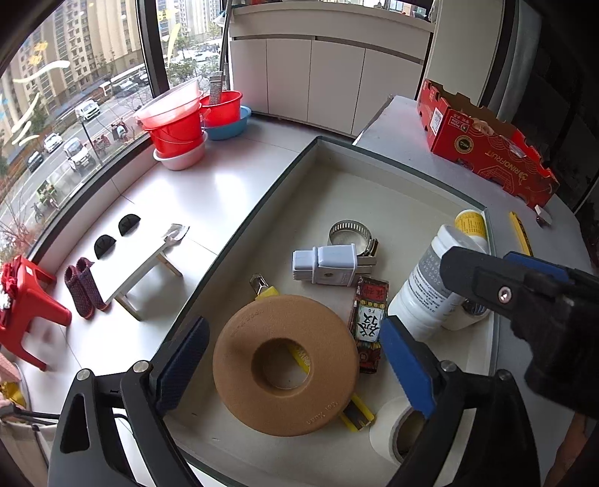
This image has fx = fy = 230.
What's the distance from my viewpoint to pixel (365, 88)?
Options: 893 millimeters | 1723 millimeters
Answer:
893 millimeters
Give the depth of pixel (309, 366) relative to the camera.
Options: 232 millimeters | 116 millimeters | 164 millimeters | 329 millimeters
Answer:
116 millimeters
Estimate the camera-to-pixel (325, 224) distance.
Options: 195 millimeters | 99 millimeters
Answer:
195 millimeters
